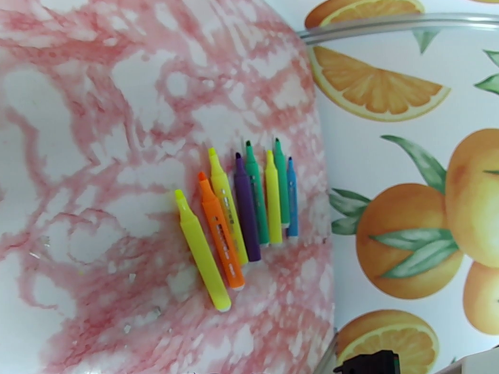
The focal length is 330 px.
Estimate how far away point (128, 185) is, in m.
0.218
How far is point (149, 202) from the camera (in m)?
0.236
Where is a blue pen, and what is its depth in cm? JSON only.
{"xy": [291, 180], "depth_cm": 45.3}
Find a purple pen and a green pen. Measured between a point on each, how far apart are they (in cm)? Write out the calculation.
Purple pen: pixel (247, 217), depth ~ 34.0 cm
Green pen: pixel (251, 165), depth ~ 35.3 cm
Difference in the image plane ~ 5.9 cm
Depth difference = 35.3 - 34.0 = 1.3 cm
Straight-line distance = sqrt(difference in the image plane**2 + depth difference**2) = sqrt(5.9**2 + 1.3**2) = 6.0 cm
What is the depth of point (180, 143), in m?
0.266
